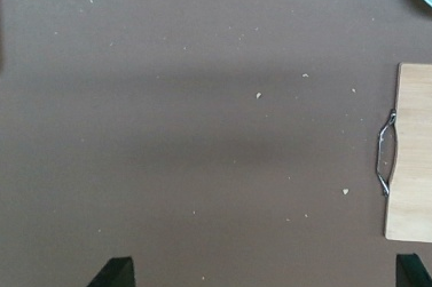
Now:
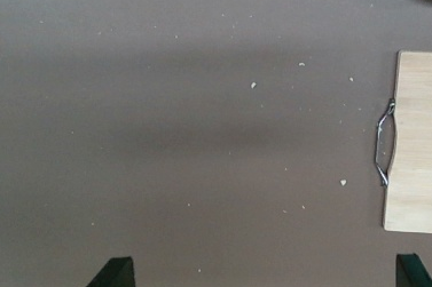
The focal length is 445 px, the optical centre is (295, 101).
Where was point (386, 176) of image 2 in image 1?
[388, 185]
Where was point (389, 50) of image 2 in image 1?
[390, 62]
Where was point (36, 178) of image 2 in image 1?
[45, 185]
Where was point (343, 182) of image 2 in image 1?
[345, 191]
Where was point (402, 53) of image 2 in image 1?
[403, 65]
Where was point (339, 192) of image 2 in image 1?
[342, 201]
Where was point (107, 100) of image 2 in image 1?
[116, 108]
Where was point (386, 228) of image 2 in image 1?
[388, 237]
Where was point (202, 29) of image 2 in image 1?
[209, 40]
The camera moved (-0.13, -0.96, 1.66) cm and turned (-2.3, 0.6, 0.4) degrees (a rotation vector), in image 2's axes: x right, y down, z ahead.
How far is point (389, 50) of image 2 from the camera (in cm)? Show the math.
In image 1: (390, 62)
Lens distortion: small
With the camera's turn undone = (390, 62) rotated by (2.3, -0.6, -0.4) degrees = (385, 43)
Parallax in y = 43 - 50 = -7 px, too small to triangulate
Estimated depth ≈ 53.2 cm
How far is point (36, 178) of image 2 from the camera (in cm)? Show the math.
In image 1: (45, 185)
Lens distortion: small
With the camera's turn undone = (45, 185) rotated by (2.3, -0.6, -0.4) degrees = (41, 169)
Parallax in y = 169 - 178 = -9 px, too small to triangulate
Estimated depth ≈ 60.6 cm
